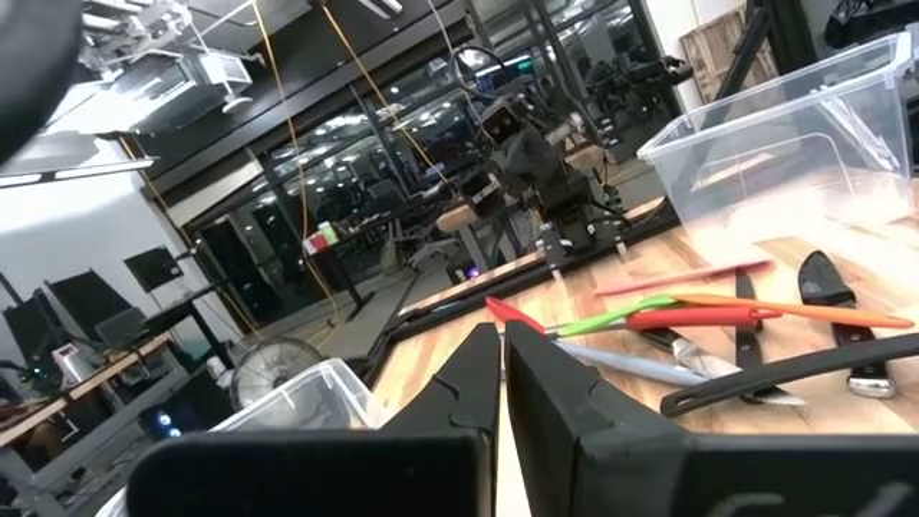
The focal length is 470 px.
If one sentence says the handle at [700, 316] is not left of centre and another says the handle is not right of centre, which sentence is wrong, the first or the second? the second
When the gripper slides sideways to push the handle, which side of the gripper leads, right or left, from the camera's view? right
